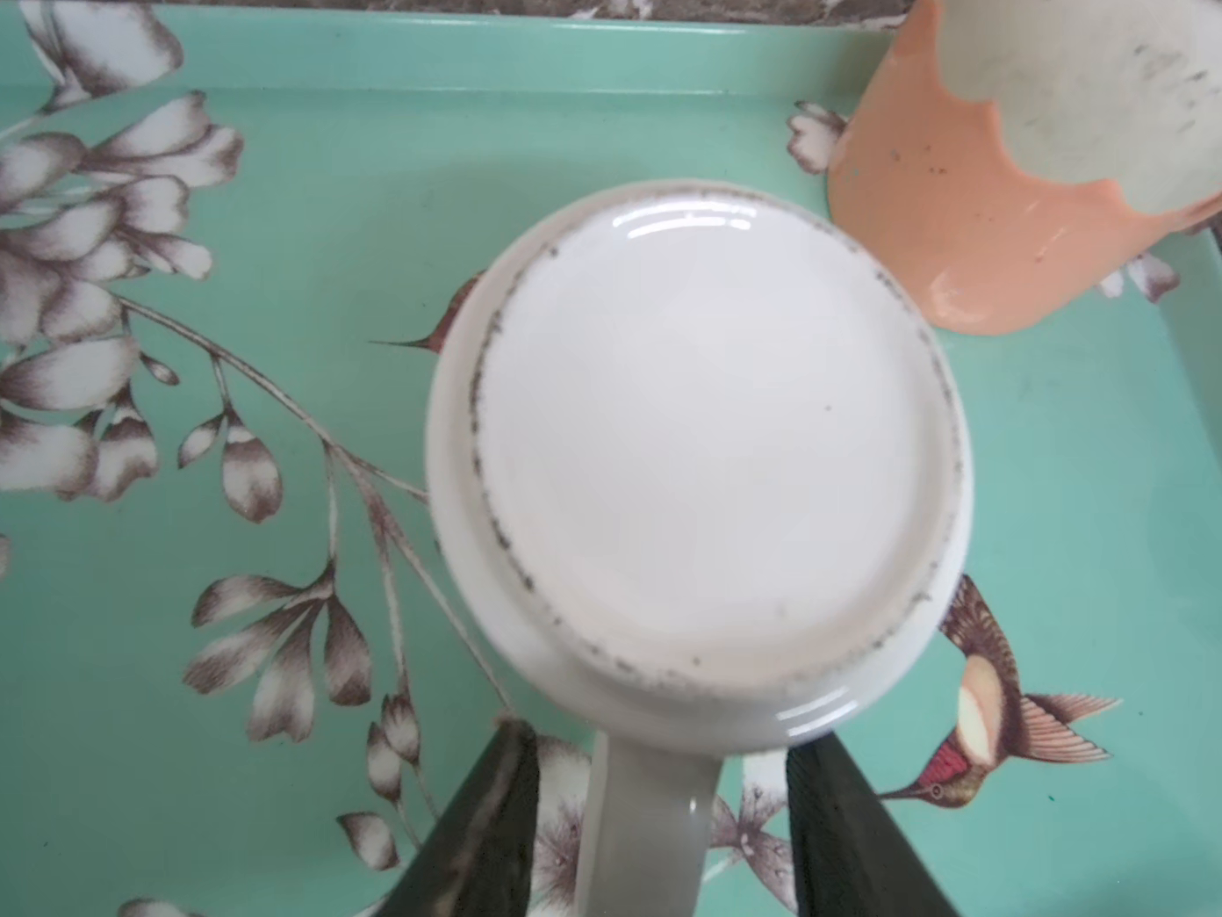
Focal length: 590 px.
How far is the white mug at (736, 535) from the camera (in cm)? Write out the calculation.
True span ≈ 6.4 cm
Opposite edges: (479, 625), (971, 454)
Span in pixels = √((971 - 479)² + (625 - 454)²) = 521 px
Depth = focal length · true span / span in pixels = 590 · 6.4 / 521 = 7.2 cm
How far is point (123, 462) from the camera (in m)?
0.146
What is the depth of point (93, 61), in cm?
17.2
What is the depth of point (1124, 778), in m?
0.157
